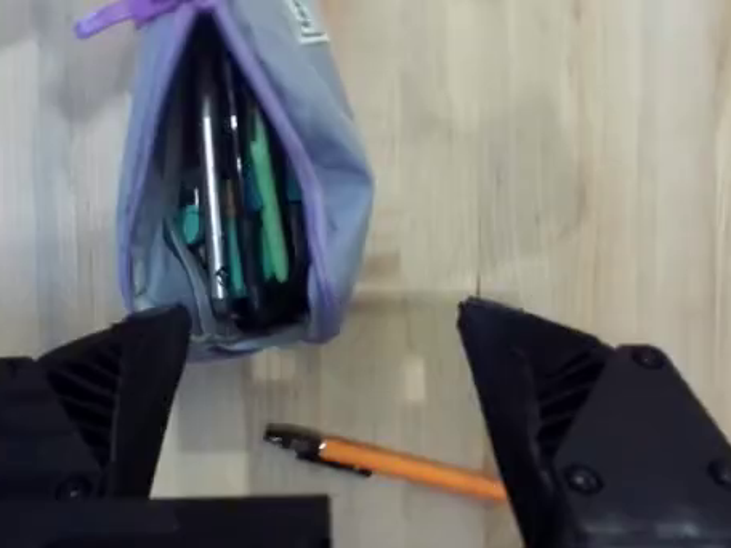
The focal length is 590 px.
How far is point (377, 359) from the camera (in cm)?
33.5
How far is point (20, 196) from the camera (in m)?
0.33
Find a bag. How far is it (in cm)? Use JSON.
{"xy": [270, 34], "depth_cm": 25.1}
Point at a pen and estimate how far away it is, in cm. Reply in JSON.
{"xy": [358, 457], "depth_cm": 32.9}
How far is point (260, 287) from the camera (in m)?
0.31
